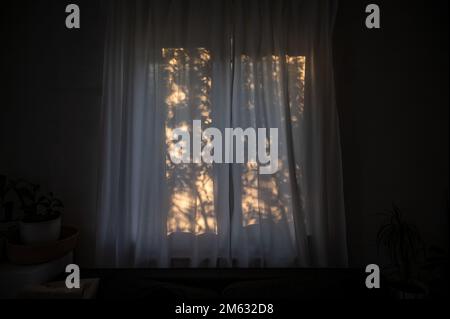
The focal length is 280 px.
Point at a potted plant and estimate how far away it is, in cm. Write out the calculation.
Location: (402, 254)
Edge pixels: (392, 204), (411, 298)
Apparent span = √((411 - 392)² + (298 - 204)²) = 96 px
Physical span ≈ 46.4 cm
Depth = focal length × physical span / apparent span = 280 × 46.4 / 96 = 135.3 cm
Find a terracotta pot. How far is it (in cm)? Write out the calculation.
Location: (42, 249)
Edge pixels: (8, 256), (77, 239)
Apparent span = √((77 - 8)² + (256 - 239)²) = 71 px
Physical span ≈ 28.7 cm
Depth = focal length × physical span / apparent span = 280 × 28.7 / 71 = 113.2 cm
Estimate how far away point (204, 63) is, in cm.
143.6
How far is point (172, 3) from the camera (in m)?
1.431
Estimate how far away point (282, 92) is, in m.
1.421
